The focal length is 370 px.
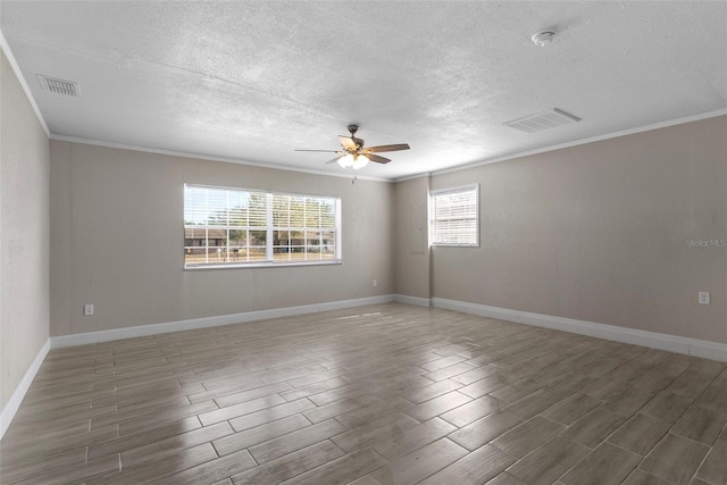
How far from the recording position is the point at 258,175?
600cm

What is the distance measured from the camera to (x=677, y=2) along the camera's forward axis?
205 centimetres

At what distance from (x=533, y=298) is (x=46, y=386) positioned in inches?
226

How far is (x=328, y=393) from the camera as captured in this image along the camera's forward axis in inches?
121

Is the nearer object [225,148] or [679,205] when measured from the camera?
[679,205]

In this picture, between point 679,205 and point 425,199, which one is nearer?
point 679,205

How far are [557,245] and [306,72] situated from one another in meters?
4.14

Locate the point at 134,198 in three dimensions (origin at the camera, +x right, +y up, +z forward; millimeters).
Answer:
(-3070, 594, 4957)

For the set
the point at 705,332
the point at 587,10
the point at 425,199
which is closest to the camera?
the point at 587,10

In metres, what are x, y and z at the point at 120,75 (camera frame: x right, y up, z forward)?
(-1.90, 1.31, 2.89)

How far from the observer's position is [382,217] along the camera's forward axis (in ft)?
24.6

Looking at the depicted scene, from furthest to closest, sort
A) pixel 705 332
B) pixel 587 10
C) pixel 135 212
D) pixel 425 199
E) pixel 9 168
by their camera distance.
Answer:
pixel 425 199, pixel 135 212, pixel 705 332, pixel 9 168, pixel 587 10

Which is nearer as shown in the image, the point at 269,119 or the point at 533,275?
the point at 269,119

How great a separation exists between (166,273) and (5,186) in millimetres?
2747

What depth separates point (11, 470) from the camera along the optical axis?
2.04m

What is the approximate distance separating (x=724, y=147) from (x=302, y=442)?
4870mm

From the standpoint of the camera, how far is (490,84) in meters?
3.10

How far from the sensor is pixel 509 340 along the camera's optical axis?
182 inches

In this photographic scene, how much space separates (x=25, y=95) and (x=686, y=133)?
21.1ft

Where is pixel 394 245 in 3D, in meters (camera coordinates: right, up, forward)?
(0.65, -0.07, 7.69)

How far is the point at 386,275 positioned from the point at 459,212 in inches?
78.1

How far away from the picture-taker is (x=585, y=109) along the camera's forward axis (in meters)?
3.71

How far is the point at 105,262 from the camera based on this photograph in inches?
187
